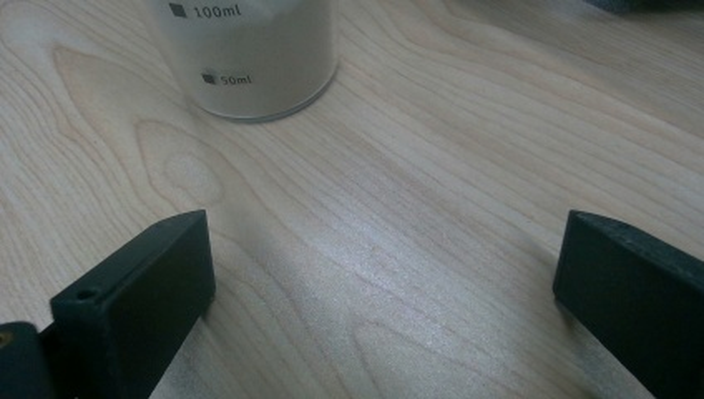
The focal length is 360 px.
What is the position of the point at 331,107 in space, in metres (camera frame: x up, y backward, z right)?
(0.031, -0.120, -0.006)

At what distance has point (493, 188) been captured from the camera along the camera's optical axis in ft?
0.346

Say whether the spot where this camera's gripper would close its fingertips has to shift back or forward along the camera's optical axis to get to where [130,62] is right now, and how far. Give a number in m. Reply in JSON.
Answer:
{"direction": "forward", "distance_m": 0.019}

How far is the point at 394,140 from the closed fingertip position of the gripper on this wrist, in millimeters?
28

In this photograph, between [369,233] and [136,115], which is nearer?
[369,233]

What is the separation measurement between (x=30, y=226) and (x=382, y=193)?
4.02 inches

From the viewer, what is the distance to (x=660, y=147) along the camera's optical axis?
0.111m

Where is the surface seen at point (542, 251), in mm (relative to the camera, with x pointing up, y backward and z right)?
(-14, -97, 52)

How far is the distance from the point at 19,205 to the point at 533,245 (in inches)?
5.86

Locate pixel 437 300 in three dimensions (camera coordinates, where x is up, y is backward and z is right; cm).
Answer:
(-2.5, -9.2, 2.2)

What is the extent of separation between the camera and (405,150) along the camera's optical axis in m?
0.112

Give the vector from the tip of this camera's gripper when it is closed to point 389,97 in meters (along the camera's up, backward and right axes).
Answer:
(0.043, -0.009, 0.004)

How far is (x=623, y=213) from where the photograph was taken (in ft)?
0.332

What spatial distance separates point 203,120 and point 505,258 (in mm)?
102

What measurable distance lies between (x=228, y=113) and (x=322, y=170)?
0.118ft

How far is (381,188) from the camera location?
0.348 ft

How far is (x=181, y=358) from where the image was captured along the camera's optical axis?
8.6cm

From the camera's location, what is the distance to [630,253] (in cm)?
6.5

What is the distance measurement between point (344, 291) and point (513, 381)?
0.045 m

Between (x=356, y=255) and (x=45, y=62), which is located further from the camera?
(x=45, y=62)

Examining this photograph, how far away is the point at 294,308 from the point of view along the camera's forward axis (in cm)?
9.1

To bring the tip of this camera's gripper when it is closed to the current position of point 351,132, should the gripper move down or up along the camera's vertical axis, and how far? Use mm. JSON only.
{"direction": "up", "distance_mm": 30}

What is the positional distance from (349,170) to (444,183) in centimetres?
2.8

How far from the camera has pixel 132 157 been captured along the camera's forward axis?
113 millimetres

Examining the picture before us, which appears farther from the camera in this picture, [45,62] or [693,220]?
[45,62]
